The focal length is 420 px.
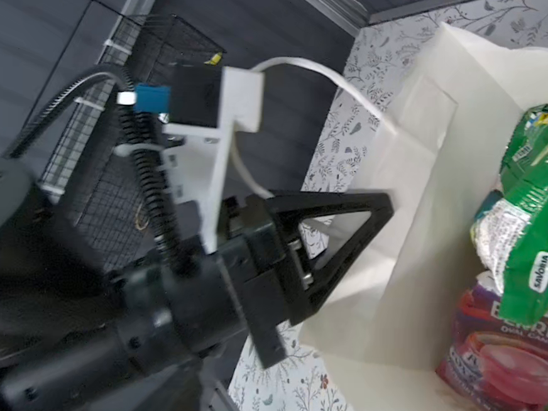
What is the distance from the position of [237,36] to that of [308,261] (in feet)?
2.05

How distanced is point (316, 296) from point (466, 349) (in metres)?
0.12

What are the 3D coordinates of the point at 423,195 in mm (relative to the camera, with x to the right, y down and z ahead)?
(100, -6, 271)

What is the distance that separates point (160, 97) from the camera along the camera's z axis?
0.23 m

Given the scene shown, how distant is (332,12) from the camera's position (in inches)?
33.11

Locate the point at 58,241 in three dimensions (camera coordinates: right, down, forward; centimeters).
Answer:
(-8.5, 1.2, 20.9)

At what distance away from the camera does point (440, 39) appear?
9.61 inches

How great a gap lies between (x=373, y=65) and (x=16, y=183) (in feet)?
2.19

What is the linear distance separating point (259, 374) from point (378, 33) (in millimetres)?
616

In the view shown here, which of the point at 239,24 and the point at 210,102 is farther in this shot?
the point at 239,24

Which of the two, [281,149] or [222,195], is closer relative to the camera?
[222,195]

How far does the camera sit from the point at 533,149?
226mm

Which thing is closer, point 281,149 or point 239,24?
point 239,24

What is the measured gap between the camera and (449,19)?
0.61 m

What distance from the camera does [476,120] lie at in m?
0.26

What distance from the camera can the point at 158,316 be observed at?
23.7 centimetres

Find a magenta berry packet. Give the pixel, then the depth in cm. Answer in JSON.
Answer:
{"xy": [520, 359], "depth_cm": 25.3}

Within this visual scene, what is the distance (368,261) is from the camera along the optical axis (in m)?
0.28
